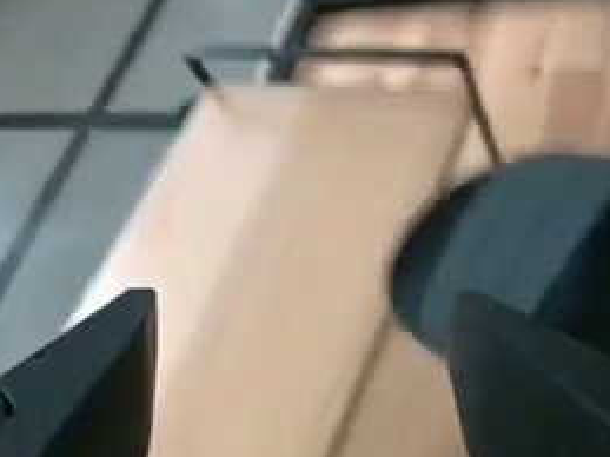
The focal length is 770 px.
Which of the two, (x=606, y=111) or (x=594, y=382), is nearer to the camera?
(x=594, y=382)

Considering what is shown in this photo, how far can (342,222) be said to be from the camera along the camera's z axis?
1.416 ft

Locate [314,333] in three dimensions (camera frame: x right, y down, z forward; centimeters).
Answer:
(0.4, 5.4, 39.9)

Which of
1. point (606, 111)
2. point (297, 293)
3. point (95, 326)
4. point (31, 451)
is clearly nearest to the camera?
point (31, 451)

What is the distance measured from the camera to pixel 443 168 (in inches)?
16.81

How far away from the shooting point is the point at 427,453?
0.498 metres

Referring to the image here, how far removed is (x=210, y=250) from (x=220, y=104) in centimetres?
12.3

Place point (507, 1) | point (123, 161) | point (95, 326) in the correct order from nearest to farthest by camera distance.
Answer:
1. point (95, 326)
2. point (507, 1)
3. point (123, 161)

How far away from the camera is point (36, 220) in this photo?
2215mm

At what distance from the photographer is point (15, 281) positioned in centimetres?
210.6

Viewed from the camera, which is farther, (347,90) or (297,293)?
(347,90)

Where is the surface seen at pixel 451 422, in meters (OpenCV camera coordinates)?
(0.092, 0.124, 0.502)

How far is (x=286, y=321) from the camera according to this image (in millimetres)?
409

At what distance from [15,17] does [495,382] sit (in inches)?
126.74

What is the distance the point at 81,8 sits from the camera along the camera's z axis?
280.8 cm

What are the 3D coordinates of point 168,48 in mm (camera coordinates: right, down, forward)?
(-450, -589, 2448)

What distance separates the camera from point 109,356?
8.0 cm

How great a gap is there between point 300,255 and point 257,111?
12.9 cm

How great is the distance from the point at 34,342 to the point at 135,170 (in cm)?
55.8

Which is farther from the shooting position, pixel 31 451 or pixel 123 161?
pixel 123 161

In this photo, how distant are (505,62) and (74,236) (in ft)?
5.543

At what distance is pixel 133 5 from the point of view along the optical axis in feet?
8.757

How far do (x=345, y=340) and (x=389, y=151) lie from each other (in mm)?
120
